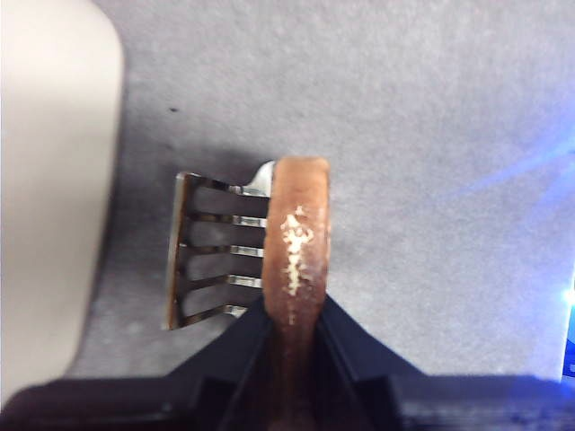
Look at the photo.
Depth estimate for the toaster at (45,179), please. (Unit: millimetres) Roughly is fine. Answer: The camera's distance to the toaster at (45,179) comes out to 200 mm.
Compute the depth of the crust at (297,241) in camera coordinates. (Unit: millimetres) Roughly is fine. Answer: The camera sees the crust at (297,241) at a depth of 109 mm.
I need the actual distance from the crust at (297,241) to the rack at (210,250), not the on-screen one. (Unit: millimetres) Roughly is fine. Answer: The actual distance between the crust at (297,241) and the rack at (210,250) is close to 167 mm.
